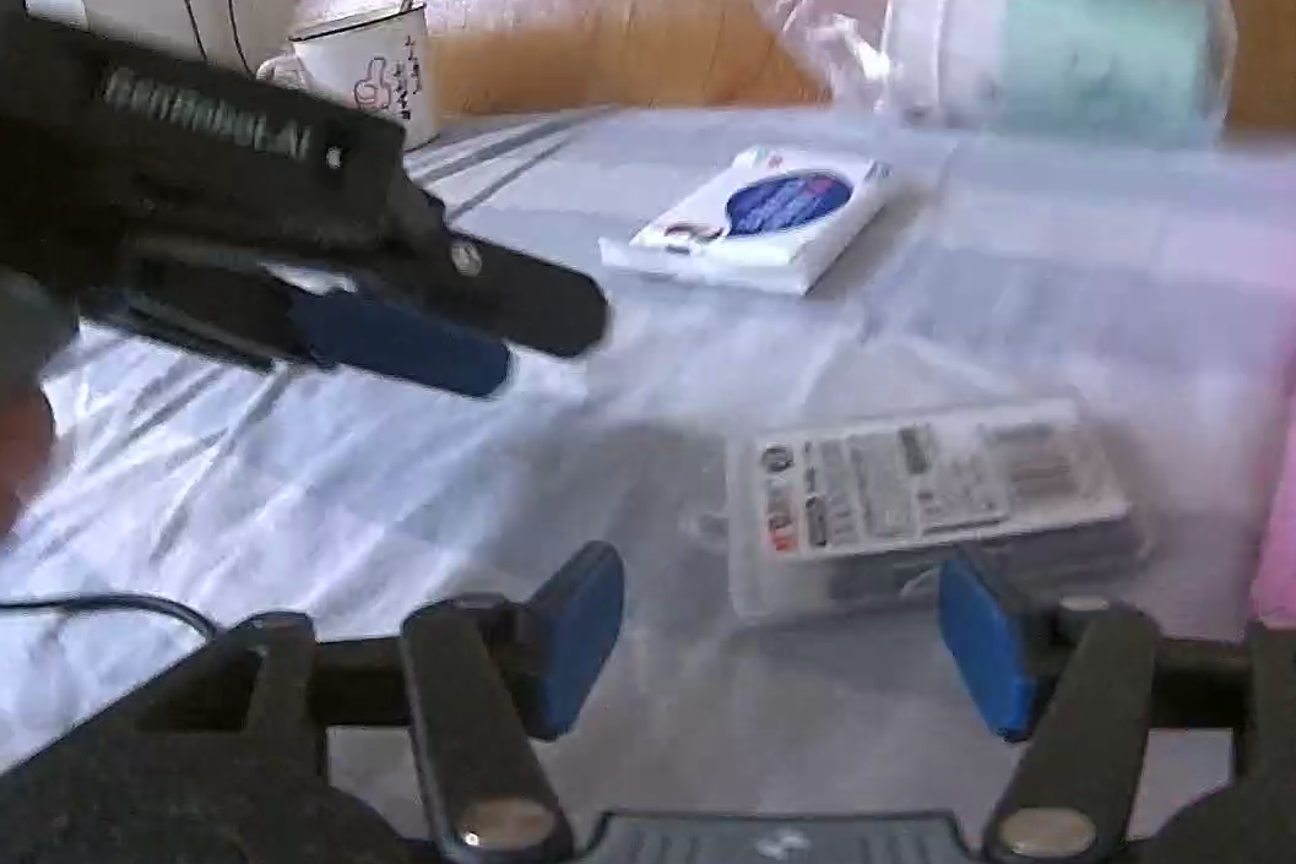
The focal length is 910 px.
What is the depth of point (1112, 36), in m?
0.383
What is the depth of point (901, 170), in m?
0.381
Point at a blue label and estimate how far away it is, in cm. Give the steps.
Position in the image: (792, 199)
Opposite edges: (727, 213), (851, 189)
Apparent size = sqrt((851 - 727)**2 + (213 - 189)**2) = 126 px
Physical size ~ 4.6 cm
Depth = focal length * physical size / apparent size = 910 * 4.6 / 126 = 33.2 cm
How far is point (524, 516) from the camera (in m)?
0.208
